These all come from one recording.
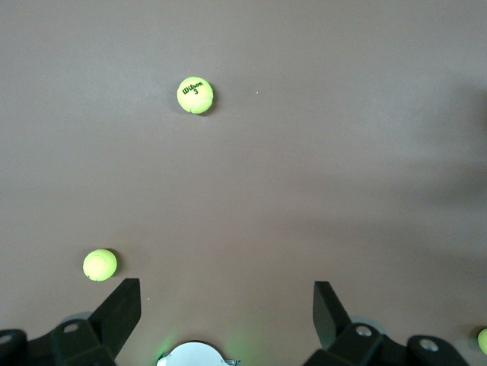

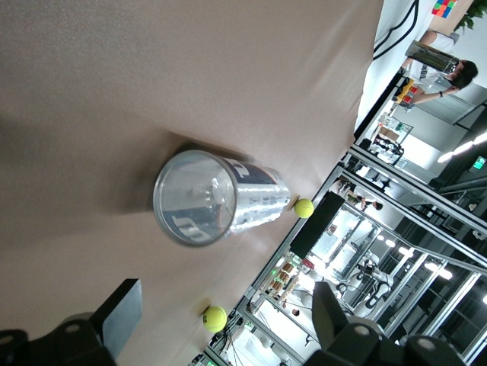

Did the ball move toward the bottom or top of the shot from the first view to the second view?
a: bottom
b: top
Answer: a
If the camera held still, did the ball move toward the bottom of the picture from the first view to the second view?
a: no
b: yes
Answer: b
